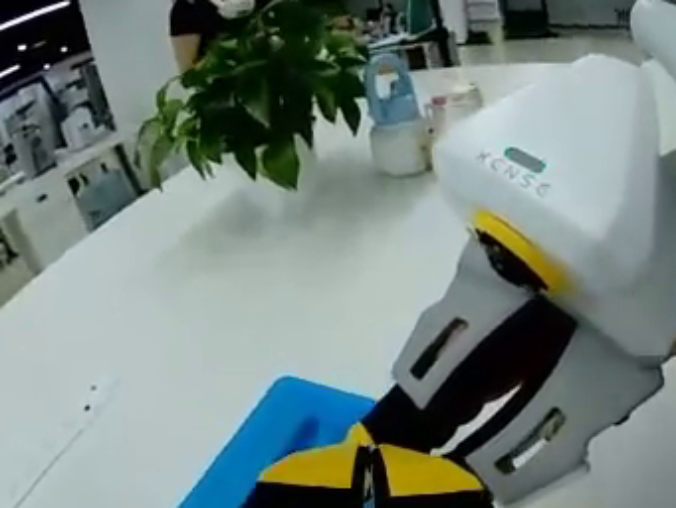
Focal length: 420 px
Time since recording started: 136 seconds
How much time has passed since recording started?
136 seconds

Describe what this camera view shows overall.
A robot gripper with white, grey, black and yellow parts reaches over a white table, with a bright blue object beneath it. A leafy green plant and a few small items stand towards the far side of the table. Behind them is a large indoor room with shelves or benches and a partly visible person.

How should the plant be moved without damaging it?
Hold it by its base, not the leaves.

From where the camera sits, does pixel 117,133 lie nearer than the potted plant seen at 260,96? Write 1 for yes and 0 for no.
0

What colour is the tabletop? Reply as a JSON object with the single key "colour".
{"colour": "white"}

